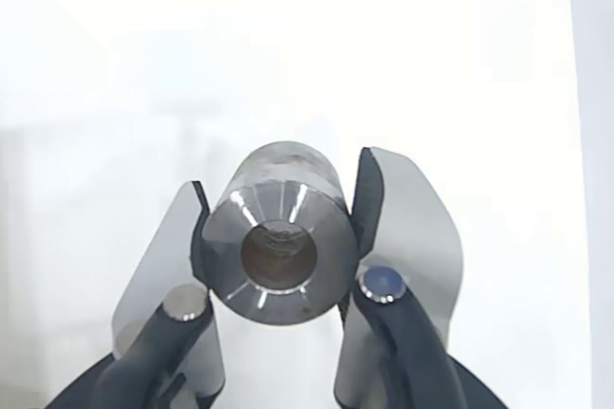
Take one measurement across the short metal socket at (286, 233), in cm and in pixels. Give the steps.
True size ≈ 3.4 cm
Edges: (203, 256), (348, 216)
Size in pixels = √((348 − 203)² + (256 − 216)²) = 150 px
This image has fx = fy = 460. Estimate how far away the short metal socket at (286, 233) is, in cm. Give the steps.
Distance = focal length × true size ÷ size in pixels = 460 × 3.4 ÷ 150 = 10.4 cm
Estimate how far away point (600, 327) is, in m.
0.812
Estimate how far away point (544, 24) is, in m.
0.206
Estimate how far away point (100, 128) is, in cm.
21.6
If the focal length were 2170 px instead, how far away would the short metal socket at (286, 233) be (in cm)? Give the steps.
Distance = focal length × true size ÷ size in pixels = 2170 × 3.4 ÷ 150 = 49.2 cm
